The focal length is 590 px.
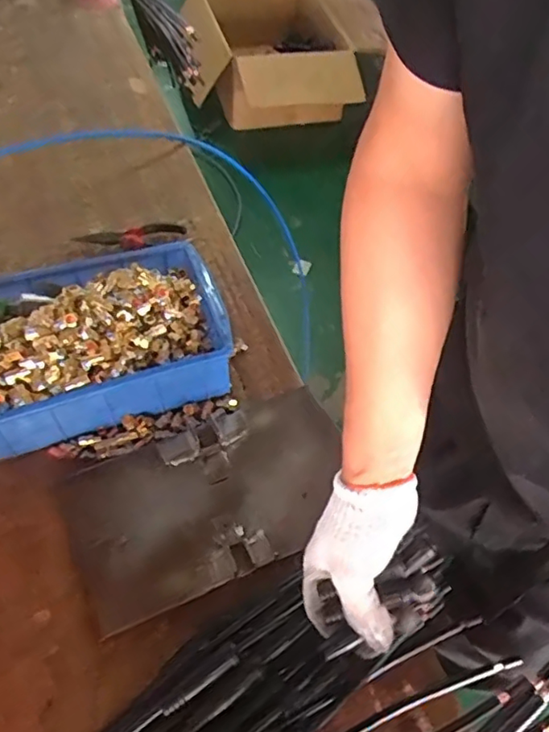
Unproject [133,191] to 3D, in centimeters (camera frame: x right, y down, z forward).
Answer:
(-22.6, -27.9, 95.4)

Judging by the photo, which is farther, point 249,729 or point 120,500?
point 120,500

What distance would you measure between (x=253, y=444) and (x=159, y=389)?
12.0cm

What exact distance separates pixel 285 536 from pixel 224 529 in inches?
2.40

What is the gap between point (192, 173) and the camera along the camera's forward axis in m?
0.949

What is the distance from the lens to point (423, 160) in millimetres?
378

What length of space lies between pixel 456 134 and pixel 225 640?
0.436 metres

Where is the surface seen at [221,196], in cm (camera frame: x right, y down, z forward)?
(-17.0, -55.1, 192.4)

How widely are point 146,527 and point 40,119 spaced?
85.0 centimetres

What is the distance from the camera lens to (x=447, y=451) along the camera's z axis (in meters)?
0.576

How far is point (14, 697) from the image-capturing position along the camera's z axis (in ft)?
1.663

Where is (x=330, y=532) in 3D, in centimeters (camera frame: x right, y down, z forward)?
(4.4, 13.2, 45.8)

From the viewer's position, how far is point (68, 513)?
0.583 meters

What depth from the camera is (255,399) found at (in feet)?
2.312

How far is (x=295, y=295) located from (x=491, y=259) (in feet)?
5.182

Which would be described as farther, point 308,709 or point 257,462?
point 257,462

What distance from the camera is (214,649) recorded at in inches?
19.56

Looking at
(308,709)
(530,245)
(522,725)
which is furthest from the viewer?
(308,709)

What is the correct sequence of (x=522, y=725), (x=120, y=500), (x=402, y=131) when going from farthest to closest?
(x=120, y=500) → (x=522, y=725) → (x=402, y=131)

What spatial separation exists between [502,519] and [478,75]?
1.239ft

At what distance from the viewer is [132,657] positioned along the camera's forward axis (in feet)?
1.722

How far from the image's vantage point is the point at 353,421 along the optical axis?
1.495 ft

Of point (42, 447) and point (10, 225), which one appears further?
point (10, 225)
